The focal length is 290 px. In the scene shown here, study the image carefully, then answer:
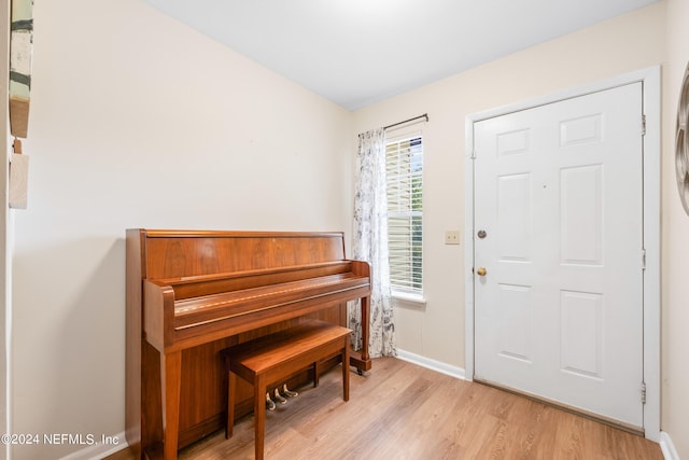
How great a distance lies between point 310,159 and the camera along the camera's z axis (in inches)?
104

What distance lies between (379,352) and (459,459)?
1.19 m

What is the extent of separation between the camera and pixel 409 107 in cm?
260

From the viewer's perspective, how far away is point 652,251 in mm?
1603

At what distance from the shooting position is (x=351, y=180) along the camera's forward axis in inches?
119

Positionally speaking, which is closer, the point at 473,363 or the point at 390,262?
the point at 473,363

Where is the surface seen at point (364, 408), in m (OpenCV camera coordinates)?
(0.13, 1.17, 1.89)

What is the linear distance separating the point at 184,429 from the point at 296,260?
3.68ft

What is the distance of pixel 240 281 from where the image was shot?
1.62 meters

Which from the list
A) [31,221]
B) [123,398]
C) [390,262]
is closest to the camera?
[31,221]

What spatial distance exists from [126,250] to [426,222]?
211 cm

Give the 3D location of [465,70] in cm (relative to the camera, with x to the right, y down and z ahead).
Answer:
(95, -126, 228)

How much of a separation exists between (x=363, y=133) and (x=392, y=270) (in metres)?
1.40

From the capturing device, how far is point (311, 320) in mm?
2193

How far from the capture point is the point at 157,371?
1.47 metres

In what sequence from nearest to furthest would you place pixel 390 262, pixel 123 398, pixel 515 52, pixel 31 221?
pixel 31 221
pixel 123 398
pixel 515 52
pixel 390 262

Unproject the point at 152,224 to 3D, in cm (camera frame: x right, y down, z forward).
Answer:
(-111, -3, 167)

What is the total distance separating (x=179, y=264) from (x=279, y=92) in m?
1.61

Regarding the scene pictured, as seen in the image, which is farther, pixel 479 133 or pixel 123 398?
pixel 479 133

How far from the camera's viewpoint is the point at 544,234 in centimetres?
195

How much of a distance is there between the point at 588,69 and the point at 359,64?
1.49m

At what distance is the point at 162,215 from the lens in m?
1.70

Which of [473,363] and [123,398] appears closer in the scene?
[123,398]
